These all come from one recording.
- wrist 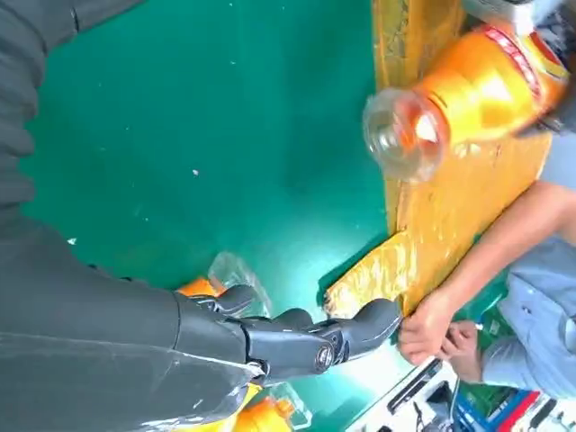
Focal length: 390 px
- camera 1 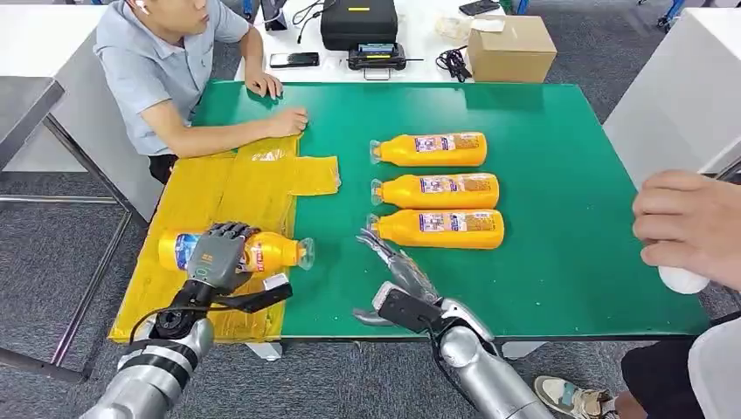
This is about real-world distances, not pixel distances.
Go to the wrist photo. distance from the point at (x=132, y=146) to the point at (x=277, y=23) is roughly 11.5 cm
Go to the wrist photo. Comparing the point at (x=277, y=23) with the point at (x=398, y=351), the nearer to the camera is the point at (x=277, y=23).
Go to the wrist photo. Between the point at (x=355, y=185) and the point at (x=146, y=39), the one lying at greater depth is the point at (x=355, y=185).
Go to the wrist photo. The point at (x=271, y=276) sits 36.6 cm from the camera.
